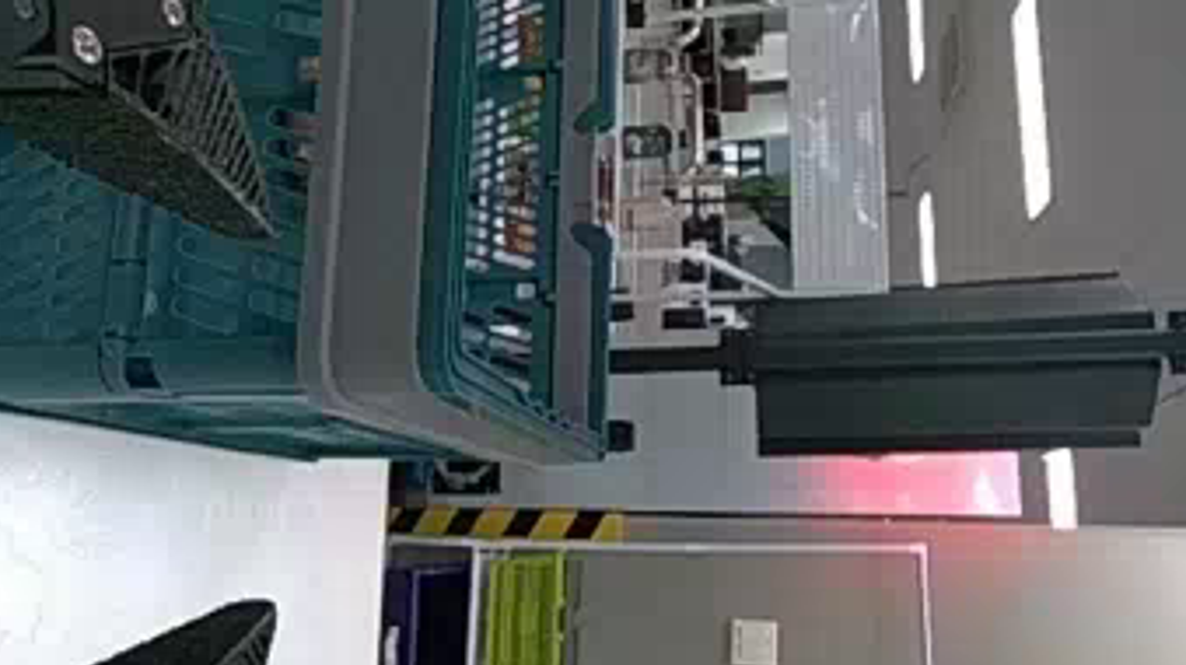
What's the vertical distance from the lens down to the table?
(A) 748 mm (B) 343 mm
(B) 343 mm
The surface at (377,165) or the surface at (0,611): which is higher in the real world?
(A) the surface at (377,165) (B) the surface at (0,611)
(A) the surface at (377,165)
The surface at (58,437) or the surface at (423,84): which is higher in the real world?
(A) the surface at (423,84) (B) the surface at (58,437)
(A) the surface at (423,84)
